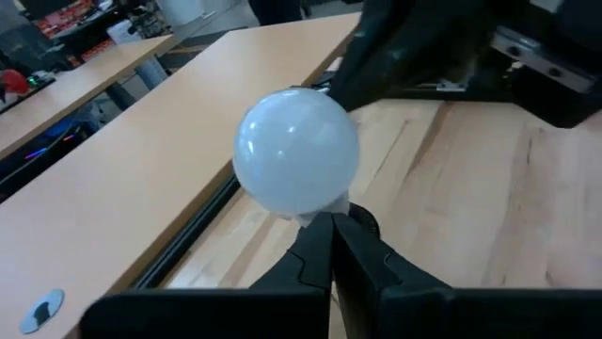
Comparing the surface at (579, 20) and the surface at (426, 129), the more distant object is the surface at (426, 129).
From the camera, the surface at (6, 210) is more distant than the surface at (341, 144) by 764 mm.
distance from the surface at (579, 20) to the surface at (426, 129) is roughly 436 mm
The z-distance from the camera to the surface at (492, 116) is 507 mm.
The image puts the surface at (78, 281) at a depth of 555 mm.
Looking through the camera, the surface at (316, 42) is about 1002 mm away.
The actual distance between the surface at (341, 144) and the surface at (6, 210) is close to 1185 mm.
